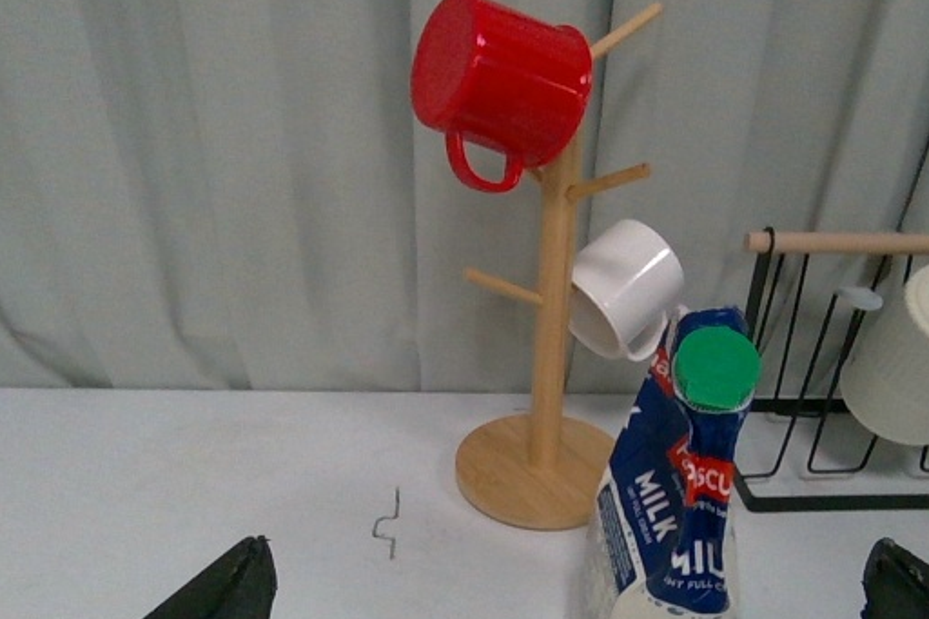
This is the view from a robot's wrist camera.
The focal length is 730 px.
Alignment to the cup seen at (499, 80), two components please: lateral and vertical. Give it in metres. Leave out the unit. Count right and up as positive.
[-0.004, +0.026]
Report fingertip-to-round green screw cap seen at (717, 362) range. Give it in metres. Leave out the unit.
0.184
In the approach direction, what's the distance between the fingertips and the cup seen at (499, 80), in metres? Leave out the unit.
0.297
